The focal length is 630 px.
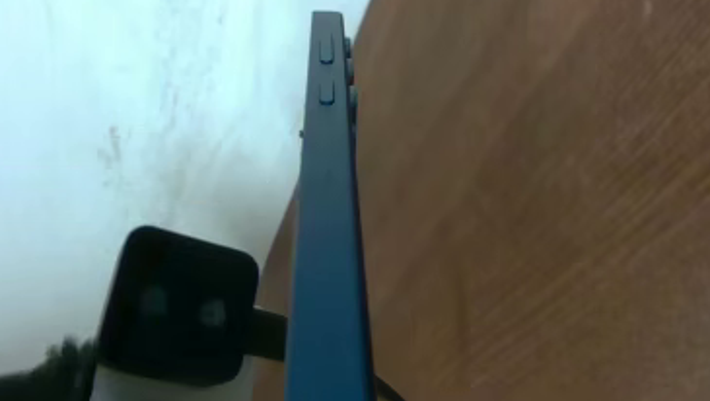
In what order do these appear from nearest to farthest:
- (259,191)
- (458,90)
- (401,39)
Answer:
(458,90) < (401,39) < (259,191)

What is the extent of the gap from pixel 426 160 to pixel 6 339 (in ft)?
1.532

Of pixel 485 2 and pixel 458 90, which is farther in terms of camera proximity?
pixel 458 90

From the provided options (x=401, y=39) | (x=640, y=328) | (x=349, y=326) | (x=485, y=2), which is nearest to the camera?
(x=349, y=326)

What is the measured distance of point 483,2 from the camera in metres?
0.360

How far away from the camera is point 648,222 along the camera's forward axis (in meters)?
0.295

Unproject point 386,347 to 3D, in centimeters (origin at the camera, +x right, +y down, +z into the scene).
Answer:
(2.5, 12.1, 51.6)

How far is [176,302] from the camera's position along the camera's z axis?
19.0 cm

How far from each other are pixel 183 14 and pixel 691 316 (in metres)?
0.325

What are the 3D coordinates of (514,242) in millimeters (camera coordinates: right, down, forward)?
(93, 25, 372)

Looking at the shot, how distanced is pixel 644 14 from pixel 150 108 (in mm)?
315

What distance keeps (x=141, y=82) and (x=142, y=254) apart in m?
0.264

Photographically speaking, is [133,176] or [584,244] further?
[133,176]

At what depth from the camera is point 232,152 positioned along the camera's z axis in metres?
0.527

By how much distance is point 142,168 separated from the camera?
49.3cm

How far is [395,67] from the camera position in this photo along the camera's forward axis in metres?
0.440

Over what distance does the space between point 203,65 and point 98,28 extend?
7.9 cm

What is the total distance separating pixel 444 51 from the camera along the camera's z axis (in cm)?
39.4

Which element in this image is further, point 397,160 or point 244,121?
point 244,121

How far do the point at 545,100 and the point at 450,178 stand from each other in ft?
0.304

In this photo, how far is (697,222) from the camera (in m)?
0.274

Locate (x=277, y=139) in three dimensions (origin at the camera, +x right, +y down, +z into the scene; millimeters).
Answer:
(-66, -52, 540)

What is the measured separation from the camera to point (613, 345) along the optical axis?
321 mm
